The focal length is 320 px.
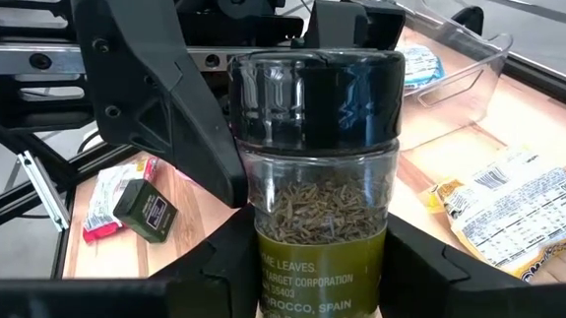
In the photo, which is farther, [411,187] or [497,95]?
[497,95]

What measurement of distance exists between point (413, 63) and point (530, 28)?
1.872 metres

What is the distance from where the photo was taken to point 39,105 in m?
0.123

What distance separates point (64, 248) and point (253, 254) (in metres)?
0.578

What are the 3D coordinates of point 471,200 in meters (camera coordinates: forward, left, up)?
(0.310, -0.186, -0.041)

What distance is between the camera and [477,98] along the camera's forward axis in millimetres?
389

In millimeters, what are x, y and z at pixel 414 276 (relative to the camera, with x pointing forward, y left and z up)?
(68, -29, -25)

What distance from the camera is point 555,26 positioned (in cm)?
171.8

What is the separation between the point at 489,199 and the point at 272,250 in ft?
1.001

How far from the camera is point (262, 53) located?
0.209 ft

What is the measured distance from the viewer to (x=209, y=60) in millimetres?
138

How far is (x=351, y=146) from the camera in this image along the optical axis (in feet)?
0.211

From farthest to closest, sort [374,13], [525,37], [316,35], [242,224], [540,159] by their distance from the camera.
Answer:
[525,37]
[540,159]
[374,13]
[316,35]
[242,224]

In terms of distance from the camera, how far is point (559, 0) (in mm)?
1849

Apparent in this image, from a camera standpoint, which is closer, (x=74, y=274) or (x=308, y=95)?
(x=308, y=95)

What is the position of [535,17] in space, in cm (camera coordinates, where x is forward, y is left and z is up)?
(181.5, -145.5, 81.5)

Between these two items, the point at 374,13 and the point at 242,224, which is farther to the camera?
the point at 374,13

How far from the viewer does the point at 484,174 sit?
0.329 m

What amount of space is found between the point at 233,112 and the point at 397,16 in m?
0.126

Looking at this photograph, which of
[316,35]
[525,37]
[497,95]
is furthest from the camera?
[525,37]

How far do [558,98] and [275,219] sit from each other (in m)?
0.491

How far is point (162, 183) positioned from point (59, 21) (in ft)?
1.510

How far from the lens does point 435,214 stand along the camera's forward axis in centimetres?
35.8
